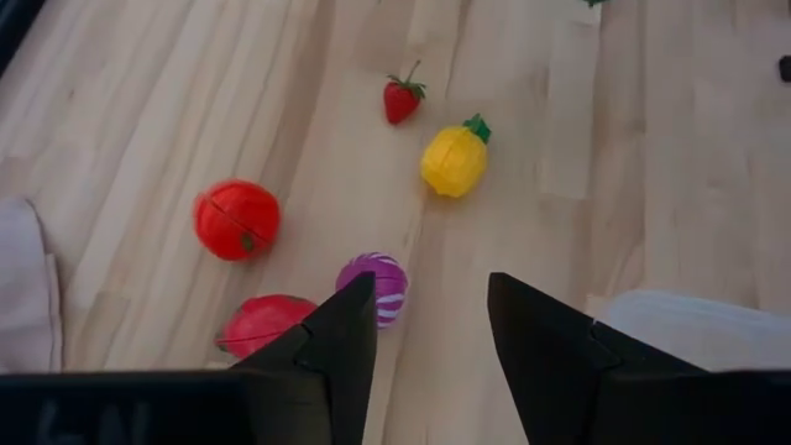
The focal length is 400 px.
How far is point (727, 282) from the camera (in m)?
0.33
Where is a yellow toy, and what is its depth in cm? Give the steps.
Pixel: (454, 156)
Opposite edges: (438, 133), (481, 176)
Span in the image = sqrt((481 - 438)^2 + (176 - 133)^2) = 61 px
True span ≈ 4.7 cm
Depth = focal length * true span / span in the image = 400 * 4.7 / 61 = 30.8 cm
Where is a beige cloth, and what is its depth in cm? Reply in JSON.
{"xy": [31, 331], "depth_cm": 27.9}
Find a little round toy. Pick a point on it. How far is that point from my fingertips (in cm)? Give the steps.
Where the fingertips would meet: at (435, 296), depth ≈ 11.0 cm
Little round toy: at (237, 210), depth ≈ 27.1 cm
Ahead = object depth - fingertip depth = 27.1 - 11.0 = 16.1 cm
Right of the fingertips ≈ -11.9 cm
Down from the fingertips ≈ -3.0 cm
Straight-line distance = sqrt(ahead^2 + right^2 + down^2) = sqrt(16.1^2 + (-11.9)^2 + (-3.0)^2) = 20.2 cm
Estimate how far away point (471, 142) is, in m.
0.30
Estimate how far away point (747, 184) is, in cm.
35.3
